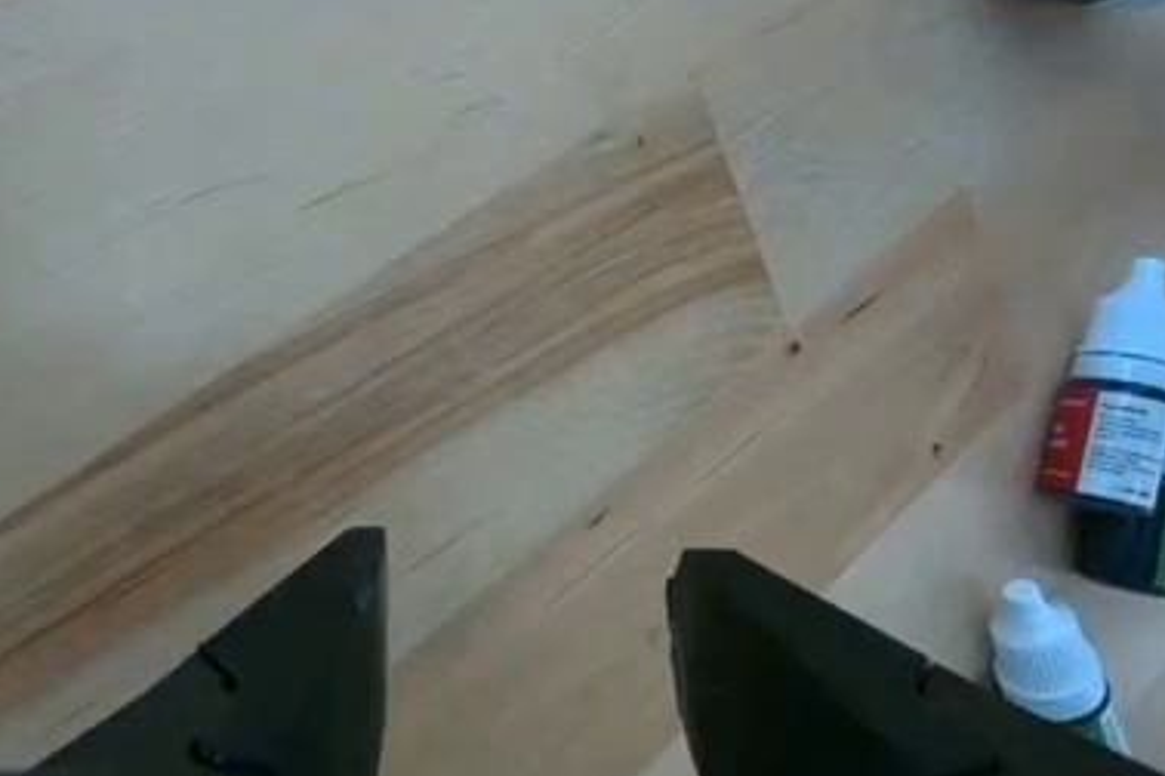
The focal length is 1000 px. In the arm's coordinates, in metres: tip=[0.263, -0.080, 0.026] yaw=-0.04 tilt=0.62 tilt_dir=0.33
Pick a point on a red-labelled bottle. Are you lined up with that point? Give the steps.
Red-labelled bottle: at (1107, 435)
Going straight down, the gripper lands at: (432, 533)
Error right in the image ≈ 0.132 m
Error up in the image ≈ 0.003 m
Image right, in the arm's axes = (cos(yaw), sin(yaw)) = (cos(-0.04), sin(-0.04)) = (0.999, -0.040)
Image up, in the arm's axes = (-sin(yaw), cos(yaw)) = (0.040, 0.999)
Move = error right × image right + error up × image up = 0.132 × (0.999, -0.040) + 0.003 × (0.040, 0.999) = (0.132, -0.002) m
Goal = tip + move = (0.263, -0.080) + (0.132, -0.002) = (0.395, -0.082) m
Length of the move = √(0.132² + (-0.002)²) = 0.132 m
Lined up (within 0.02 m)? 0.132 ≥ 0.02, so no
